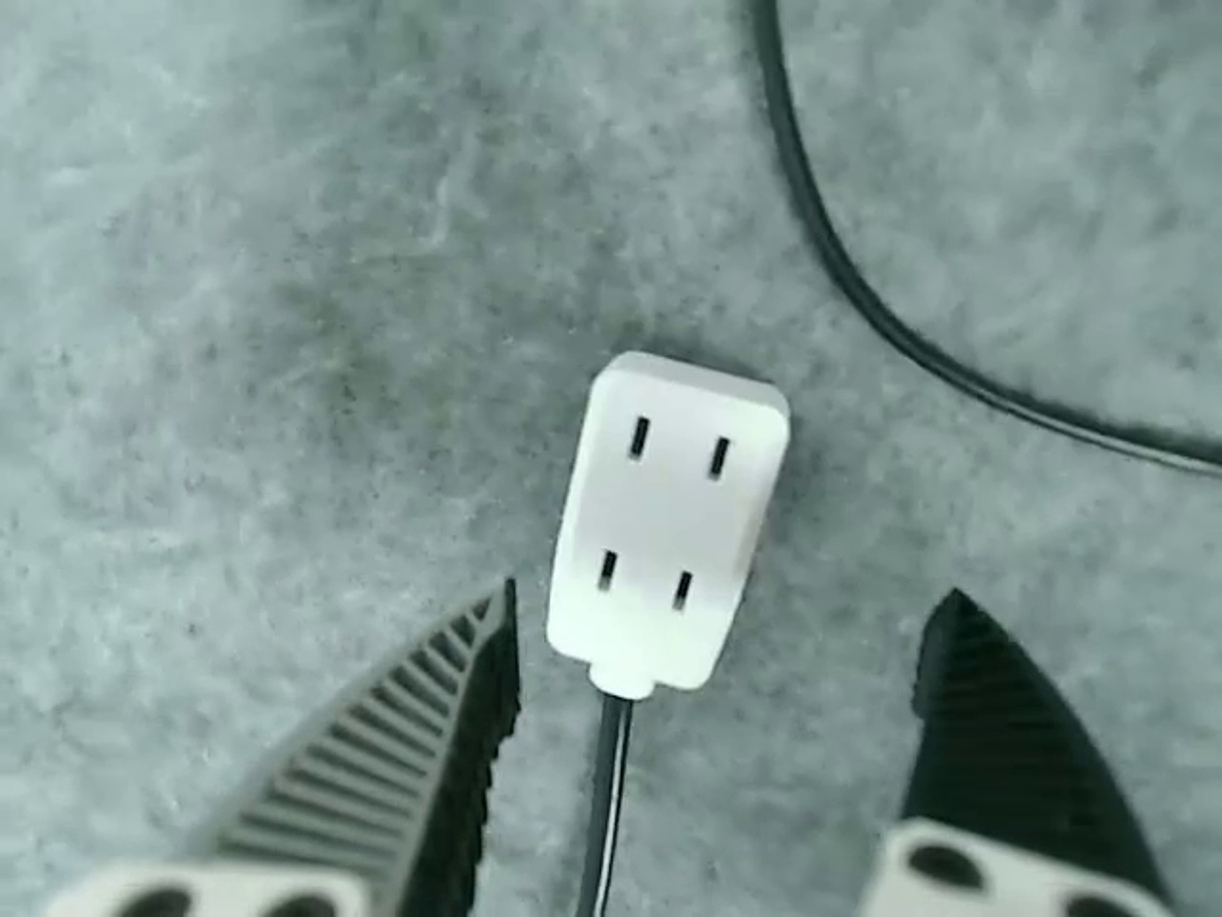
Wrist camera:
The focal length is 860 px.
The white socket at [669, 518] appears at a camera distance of fourteen centimetres.
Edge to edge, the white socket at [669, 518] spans three centimetres.
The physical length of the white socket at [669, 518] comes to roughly six centimetres.
